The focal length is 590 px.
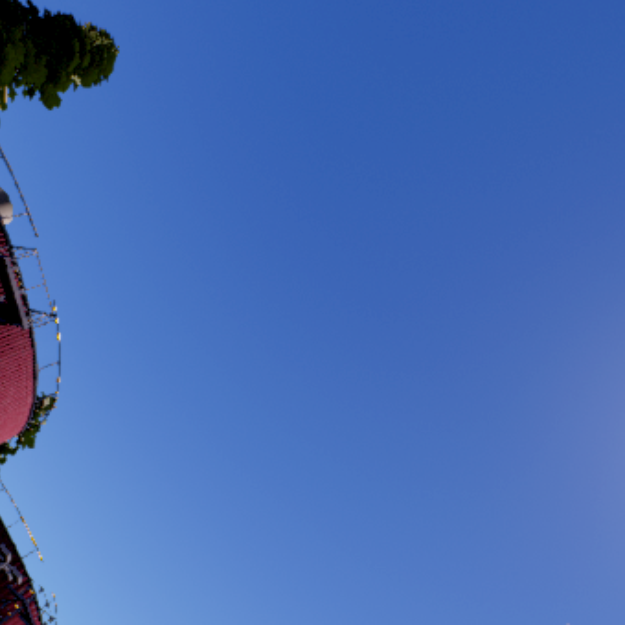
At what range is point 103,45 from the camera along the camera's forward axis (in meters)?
20.3

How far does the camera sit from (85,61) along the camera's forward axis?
19.2 m

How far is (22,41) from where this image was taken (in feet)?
56.5

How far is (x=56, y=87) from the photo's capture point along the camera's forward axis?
18880 millimetres

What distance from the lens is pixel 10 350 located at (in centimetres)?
2085

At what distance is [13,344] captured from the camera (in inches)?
823
